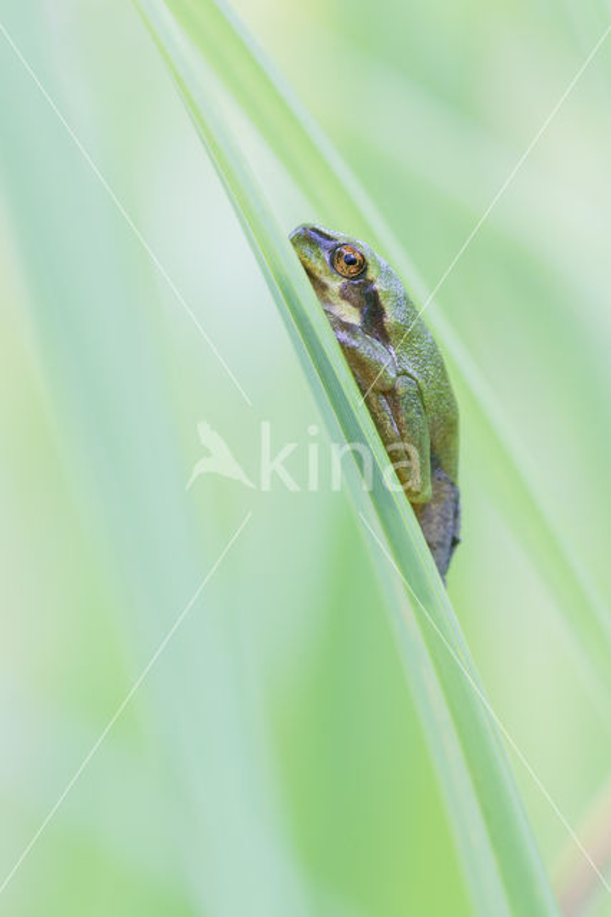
Actual length of the tree frog at <392, 376>, please. Tell me briefly.
1.0 inches, roughly.

At what distance from the camera does the tree frog at <392, 376> appear? Tell me briefly.
Close to 3.3 inches.

